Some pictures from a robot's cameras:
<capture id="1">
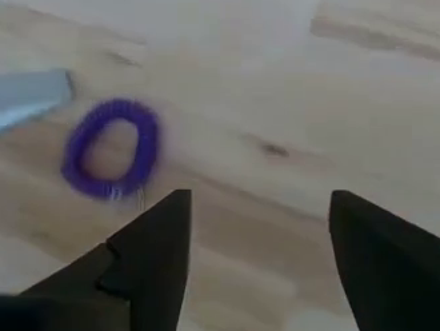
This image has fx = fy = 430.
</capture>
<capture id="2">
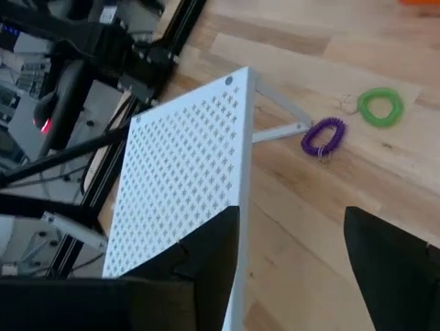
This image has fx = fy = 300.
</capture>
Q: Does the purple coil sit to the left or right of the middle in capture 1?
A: left
